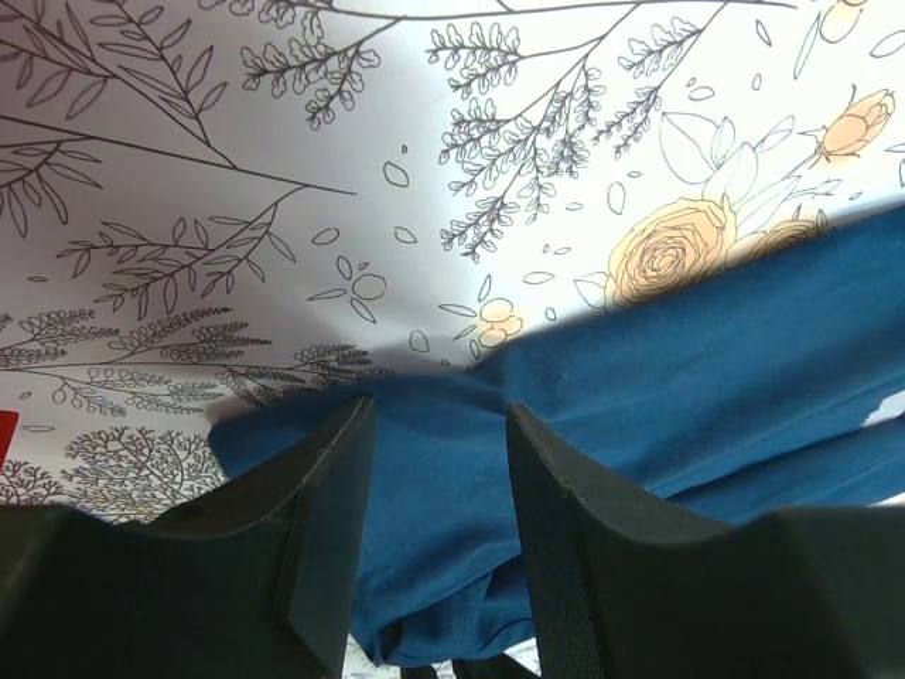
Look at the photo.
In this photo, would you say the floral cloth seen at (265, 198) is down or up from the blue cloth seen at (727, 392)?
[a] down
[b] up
[b]
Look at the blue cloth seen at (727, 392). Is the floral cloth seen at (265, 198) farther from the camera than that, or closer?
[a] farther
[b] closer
[b]
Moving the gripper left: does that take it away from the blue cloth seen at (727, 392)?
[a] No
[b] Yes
[b]
